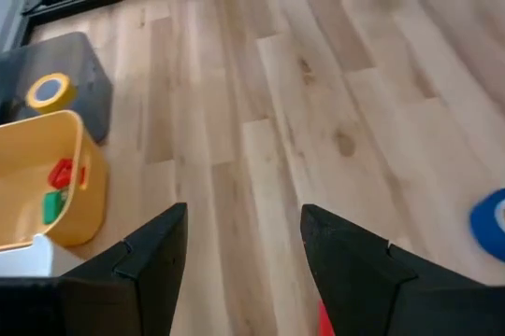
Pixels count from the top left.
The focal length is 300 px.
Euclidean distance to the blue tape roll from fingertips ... 26.5 cm
